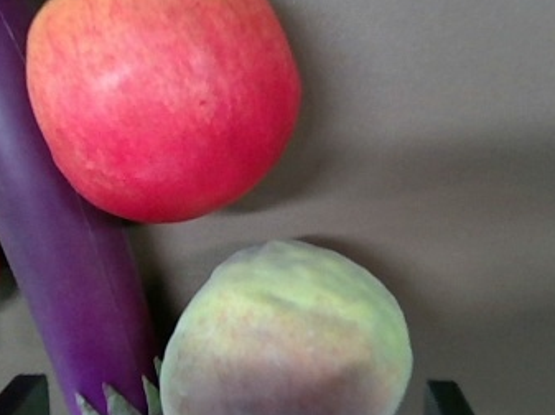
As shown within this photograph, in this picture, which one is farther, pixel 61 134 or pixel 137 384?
pixel 137 384

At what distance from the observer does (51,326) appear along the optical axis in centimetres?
21.0

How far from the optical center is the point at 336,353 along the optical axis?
171mm

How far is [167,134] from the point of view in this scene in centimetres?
15.5

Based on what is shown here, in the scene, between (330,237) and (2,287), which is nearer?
(330,237)

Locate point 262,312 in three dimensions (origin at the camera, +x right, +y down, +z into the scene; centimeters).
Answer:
(-0.4, 2.8, 17.4)

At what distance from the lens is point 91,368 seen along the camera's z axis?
0.692 feet

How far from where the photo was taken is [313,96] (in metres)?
0.22

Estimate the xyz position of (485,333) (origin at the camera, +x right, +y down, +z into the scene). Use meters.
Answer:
(0.072, 0.044, 0.224)

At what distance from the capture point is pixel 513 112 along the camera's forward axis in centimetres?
20.7

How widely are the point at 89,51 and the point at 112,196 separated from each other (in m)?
0.04

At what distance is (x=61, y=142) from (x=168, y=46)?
38 millimetres

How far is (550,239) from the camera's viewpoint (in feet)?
0.70

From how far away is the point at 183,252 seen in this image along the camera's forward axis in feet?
0.78

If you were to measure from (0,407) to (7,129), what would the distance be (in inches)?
3.62

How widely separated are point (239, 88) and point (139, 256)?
103mm

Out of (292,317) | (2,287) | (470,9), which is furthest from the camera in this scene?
(2,287)
